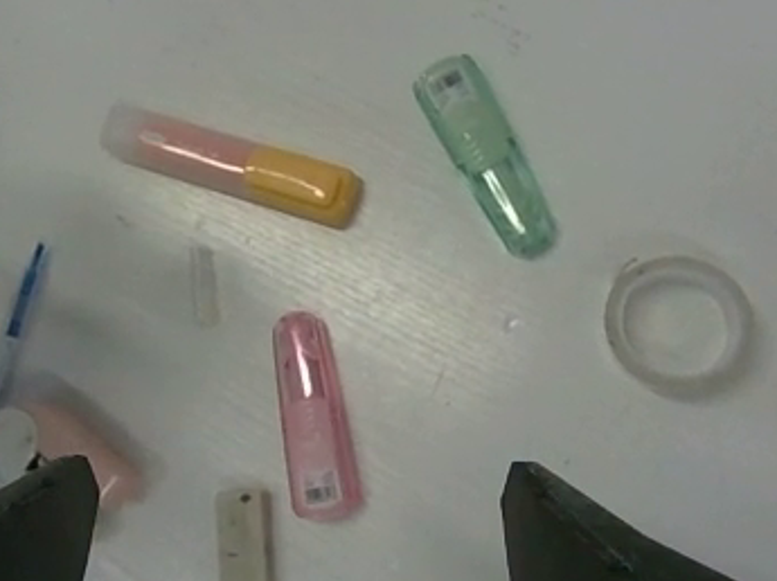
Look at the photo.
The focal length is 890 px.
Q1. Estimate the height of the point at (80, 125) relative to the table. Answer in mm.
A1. 0

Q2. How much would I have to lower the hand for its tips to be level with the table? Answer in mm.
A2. 213

